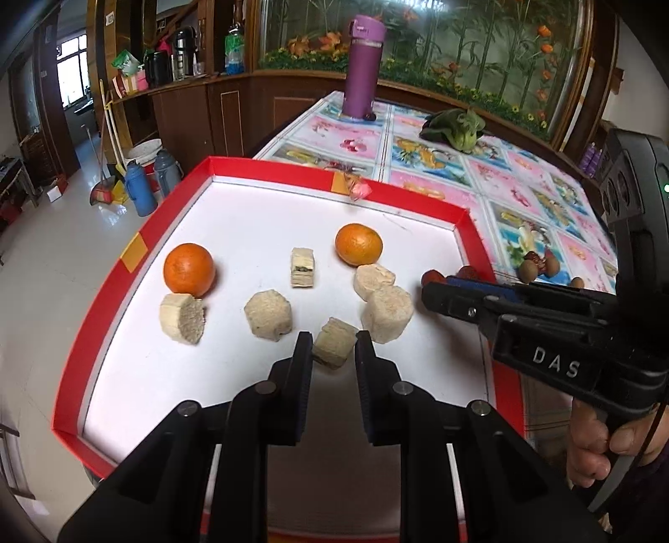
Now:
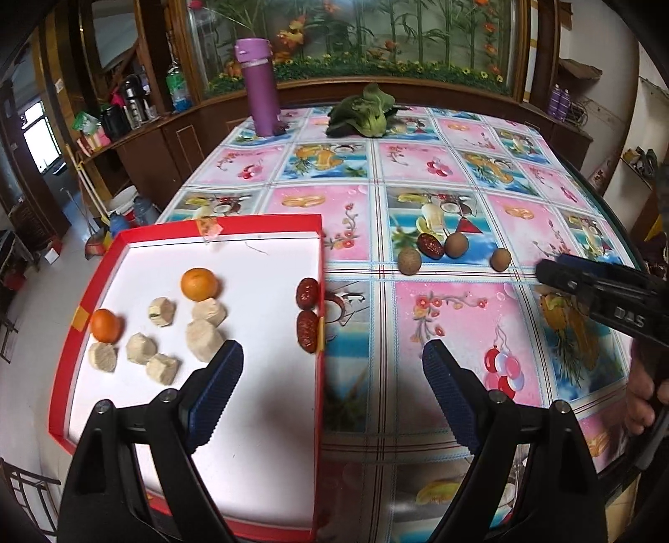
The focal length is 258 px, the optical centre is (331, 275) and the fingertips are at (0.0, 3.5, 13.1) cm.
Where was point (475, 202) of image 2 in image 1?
[551, 235]
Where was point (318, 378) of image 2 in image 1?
[492, 366]
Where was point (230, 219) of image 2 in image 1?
[377, 184]
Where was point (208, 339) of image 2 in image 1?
[409, 312]
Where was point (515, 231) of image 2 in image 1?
[577, 267]
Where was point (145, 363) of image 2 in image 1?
[279, 337]
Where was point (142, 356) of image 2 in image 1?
[282, 326]
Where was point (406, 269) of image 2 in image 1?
[528, 278]
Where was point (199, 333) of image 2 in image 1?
[396, 303]
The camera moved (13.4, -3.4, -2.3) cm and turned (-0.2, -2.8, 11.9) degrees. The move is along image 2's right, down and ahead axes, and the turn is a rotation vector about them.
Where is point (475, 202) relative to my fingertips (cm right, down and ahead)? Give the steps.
Same point in image 1: (551, 235)
Lens distortion: too large to triangulate
Depth ~ 27.9 cm
Right of the camera ~ 18.2 cm
Down from the camera ~ -9.2 cm
From the fingertips = (right, down, depth) - fingertips = (18.2, -9.2, 27.9) - (0.0, 3.5, 13.1) = (18.2, -12.7, 14.8) cm
Would the fingertips close on that exact spot? no
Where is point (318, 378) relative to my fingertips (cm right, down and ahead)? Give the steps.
Same point in image 1: (492, 366)
Lens distortion: too large to triangulate
Depth ~ 15.0 cm
Right of the camera ~ -0.8 cm
Down from the camera ~ 6.4 cm
From the fingertips = (right, down, depth) - fingertips = (-0.8, 6.4, 15.0) - (0.0, 3.5, 13.1) = (-0.8, 2.9, 1.9) cm
Would the fingertips close on that exact spot? no
